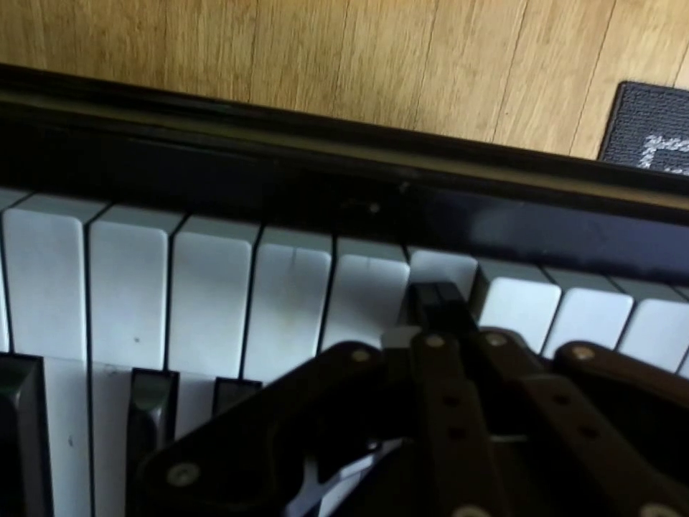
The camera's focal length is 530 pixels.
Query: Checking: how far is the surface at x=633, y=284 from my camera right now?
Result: 173 mm.
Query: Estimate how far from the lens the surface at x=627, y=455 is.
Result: 81 mm.
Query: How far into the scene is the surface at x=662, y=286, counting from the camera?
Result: 178 mm.
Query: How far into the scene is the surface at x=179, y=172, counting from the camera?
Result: 163 mm.
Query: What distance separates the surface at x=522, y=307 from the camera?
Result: 162 mm.
